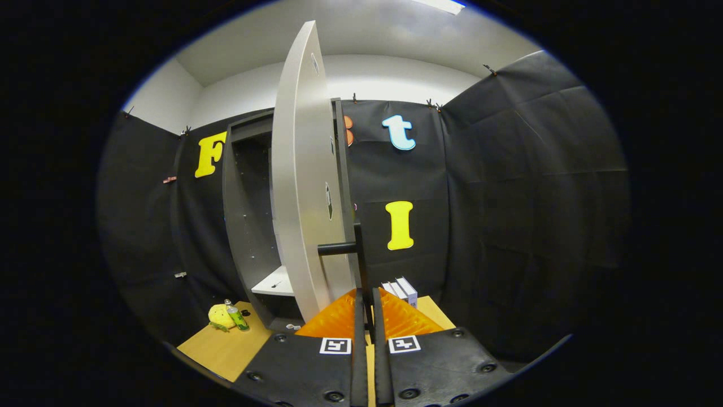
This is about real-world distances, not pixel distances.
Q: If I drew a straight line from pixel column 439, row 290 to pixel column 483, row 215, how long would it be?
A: 0.629 m.
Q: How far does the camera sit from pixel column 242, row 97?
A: 0.780 m.
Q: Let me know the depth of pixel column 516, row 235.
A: 0.626 m.
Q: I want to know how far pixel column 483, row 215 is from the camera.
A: 0.824 m.
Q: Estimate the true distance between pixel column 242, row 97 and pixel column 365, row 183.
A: 1.086 m.
